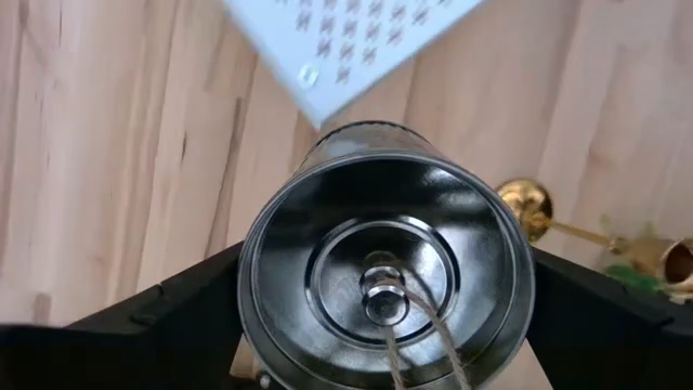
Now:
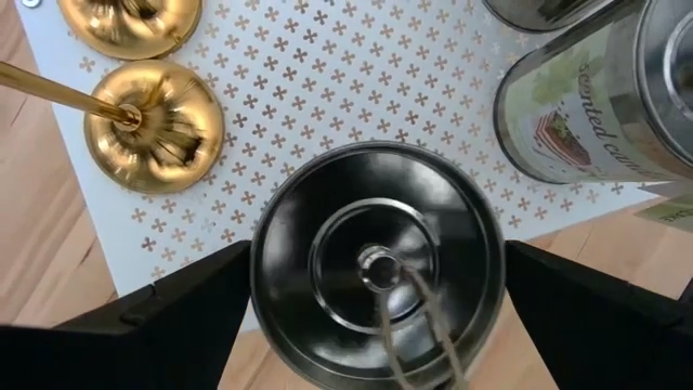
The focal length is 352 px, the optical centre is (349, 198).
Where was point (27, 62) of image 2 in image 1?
out of view
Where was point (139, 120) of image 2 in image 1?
out of view
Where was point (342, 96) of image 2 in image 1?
out of view
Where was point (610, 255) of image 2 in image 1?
out of view
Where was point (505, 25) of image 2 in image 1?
out of view
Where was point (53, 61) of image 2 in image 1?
out of view
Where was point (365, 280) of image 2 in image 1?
moved
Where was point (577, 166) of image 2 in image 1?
out of view
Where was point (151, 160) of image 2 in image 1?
out of view
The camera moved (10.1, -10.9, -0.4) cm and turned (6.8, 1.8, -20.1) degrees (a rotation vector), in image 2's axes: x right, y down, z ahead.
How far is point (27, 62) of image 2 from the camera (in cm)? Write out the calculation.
In image 1: out of view, so can't triangulate
Depth ≈ 29.8 cm
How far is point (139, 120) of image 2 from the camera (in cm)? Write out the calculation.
In image 1: out of view, so can't triangulate
Depth ≈ 15.3 cm
